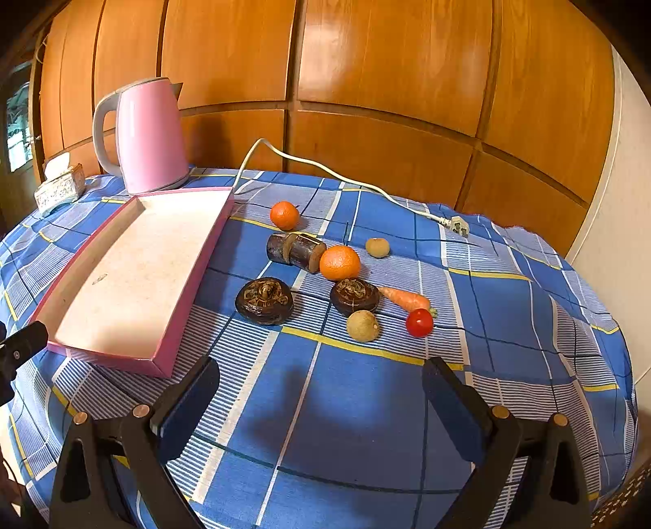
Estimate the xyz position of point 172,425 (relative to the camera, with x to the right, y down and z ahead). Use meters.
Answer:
(-0.048, 0.046, 0.062)

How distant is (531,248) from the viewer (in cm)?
39.6

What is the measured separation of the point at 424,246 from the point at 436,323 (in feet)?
0.460

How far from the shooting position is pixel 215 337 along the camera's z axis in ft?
0.619

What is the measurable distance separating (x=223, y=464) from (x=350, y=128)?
0.528 metres

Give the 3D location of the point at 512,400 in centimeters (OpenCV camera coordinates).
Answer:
(17.4, 10.6, 16.0)

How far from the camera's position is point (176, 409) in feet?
0.217

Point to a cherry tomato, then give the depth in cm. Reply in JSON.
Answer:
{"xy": [419, 322], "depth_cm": 20.4}

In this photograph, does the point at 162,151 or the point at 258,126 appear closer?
the point at 162,151

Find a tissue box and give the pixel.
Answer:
(61,189)

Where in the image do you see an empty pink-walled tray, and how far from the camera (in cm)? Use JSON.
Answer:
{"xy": [191, 285], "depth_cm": 19.8}

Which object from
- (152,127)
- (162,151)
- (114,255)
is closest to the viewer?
(114,255)

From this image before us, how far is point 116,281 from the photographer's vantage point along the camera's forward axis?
0.211 meters

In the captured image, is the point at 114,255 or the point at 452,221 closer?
the point at 114,255

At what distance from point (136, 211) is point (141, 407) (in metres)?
0.395

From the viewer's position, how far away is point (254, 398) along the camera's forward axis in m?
0.154

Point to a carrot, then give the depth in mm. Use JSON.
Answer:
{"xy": [405, 299], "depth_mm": 232}

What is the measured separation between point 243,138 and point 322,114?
0.185 metres

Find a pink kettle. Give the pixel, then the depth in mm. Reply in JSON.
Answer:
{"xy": [149, 136], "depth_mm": 314}

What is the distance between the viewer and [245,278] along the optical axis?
0.809ft

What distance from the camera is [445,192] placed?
17.82 inches

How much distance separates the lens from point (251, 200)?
37.8cm
